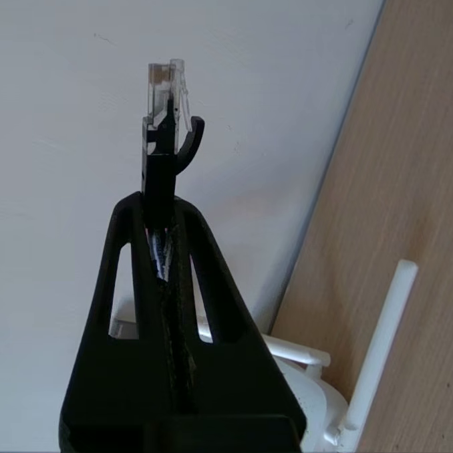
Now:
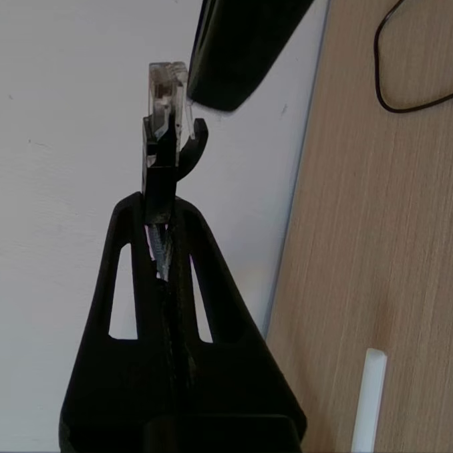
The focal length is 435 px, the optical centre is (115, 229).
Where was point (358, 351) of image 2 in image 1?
[390, 263]
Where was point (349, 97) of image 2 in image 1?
[422, 11]
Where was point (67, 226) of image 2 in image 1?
[125, 122]
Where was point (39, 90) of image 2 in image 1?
out of view
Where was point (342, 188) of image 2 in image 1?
[398, 108]
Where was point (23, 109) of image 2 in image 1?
[92, 0]
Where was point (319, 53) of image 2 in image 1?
out of view
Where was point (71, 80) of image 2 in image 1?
out of view
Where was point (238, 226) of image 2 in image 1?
[286, 139]
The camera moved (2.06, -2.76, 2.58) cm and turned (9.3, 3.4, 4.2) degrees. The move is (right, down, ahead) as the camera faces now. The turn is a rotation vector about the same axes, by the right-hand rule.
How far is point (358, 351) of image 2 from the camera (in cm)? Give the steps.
Match in image 1: (390, 263)
Lens distortion: small
Corrected for the turn = (390, 263) rotated by (-9.3, -3.4, -4.2) degrees = (365, 314)
Parallax in y = 314 - 351 = -37 px
Pixels from centre = 314 - 229 = 85 px
Depth = (focal length * move down - pixels from centre * move ahead) / parallax = (435 * (-2.76) - 85 * 2.58) / (-37) = (-1200.6 - 219.3) / (-37) = -1419.9 / (-37) = 38.4 cm
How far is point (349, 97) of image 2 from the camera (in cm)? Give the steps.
Match in image 1: (422, 11)
Lens distortion: too large to triangulate
Estimated depth ≈ 45.8 cm
